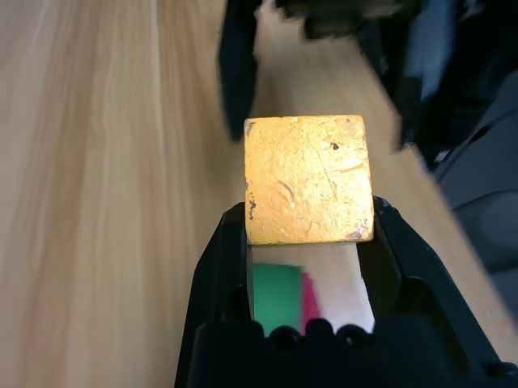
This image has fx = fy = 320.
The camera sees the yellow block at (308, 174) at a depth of 4.2in.
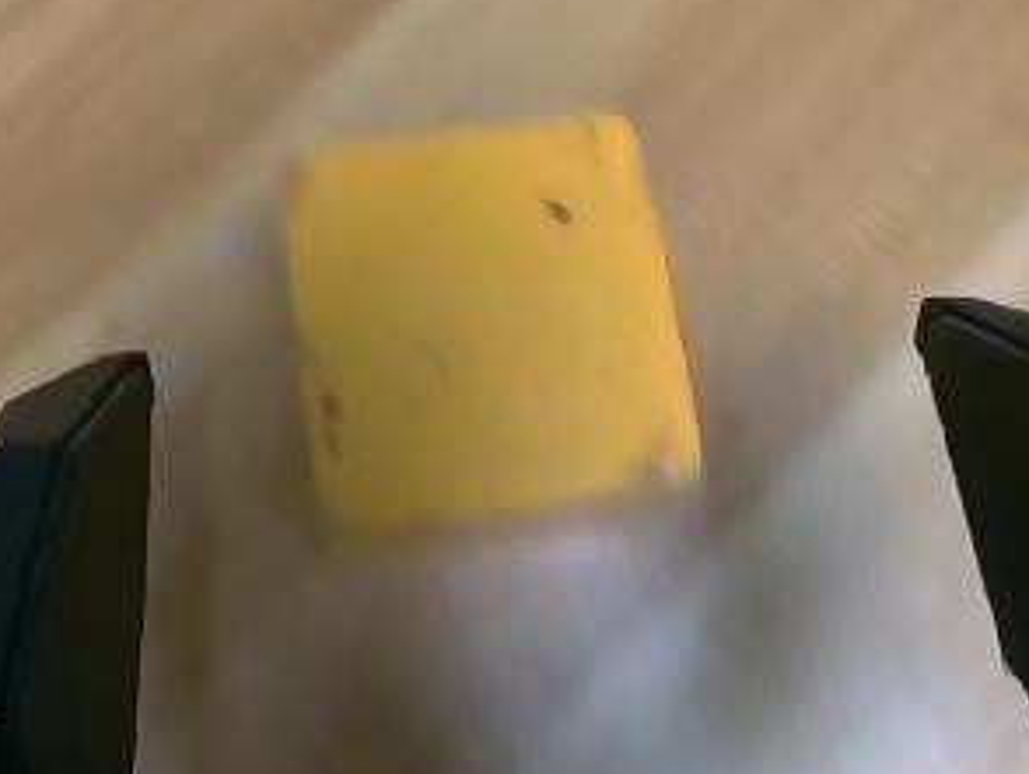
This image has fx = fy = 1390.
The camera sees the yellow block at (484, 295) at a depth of 5.4in.
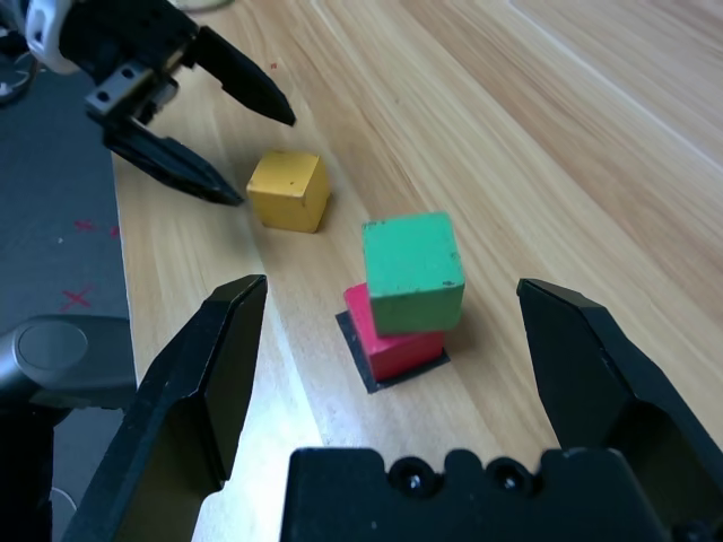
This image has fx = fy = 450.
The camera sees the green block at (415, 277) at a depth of 7.5in.
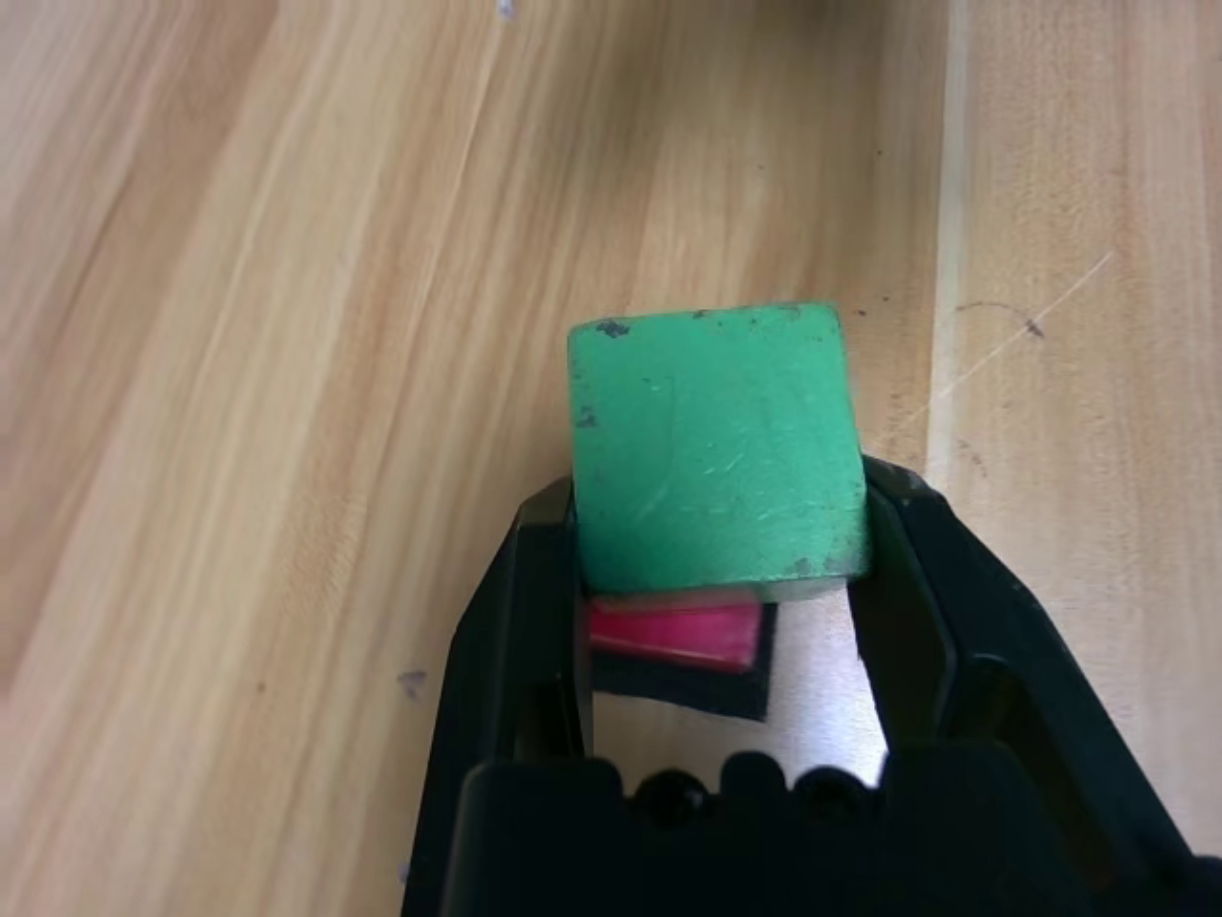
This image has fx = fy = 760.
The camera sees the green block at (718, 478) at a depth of 4.3in.
